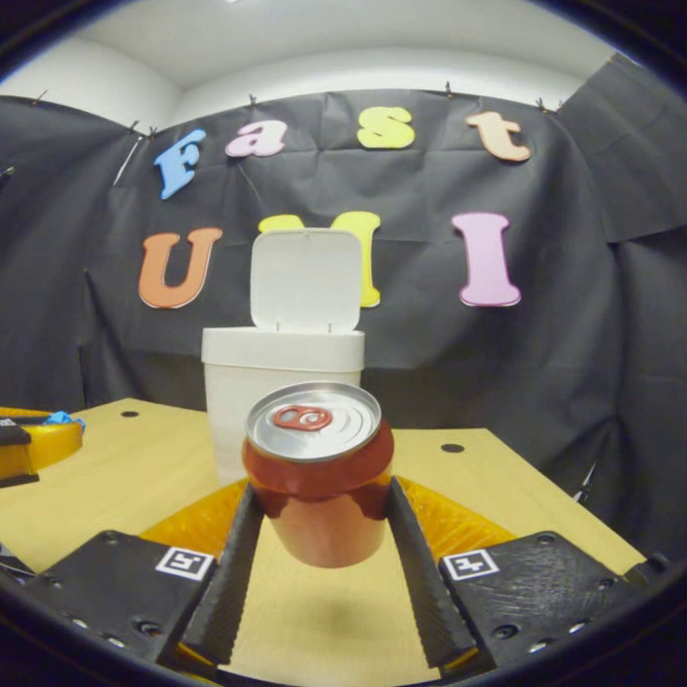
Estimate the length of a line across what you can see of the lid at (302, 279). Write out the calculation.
True span ≈ 18.7 cm
Edge pixels: (251, 278), (361, 282)
Span in the image = √((361 − 251)² + (282 − 278)²) = 110 px
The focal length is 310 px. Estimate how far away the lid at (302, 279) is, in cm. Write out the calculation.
Depth = focal length × true span ÷ span in the image = 310 × 18.7 ÷ 110 = 52.7 cm
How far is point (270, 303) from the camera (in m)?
0.522
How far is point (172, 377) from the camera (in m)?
0.860
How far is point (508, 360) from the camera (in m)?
0.699
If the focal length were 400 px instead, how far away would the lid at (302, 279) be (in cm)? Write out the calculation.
Depth = focal length × true span ÷ span in the image = 400 × 18.7 ÷ 110 = 68.0 cm
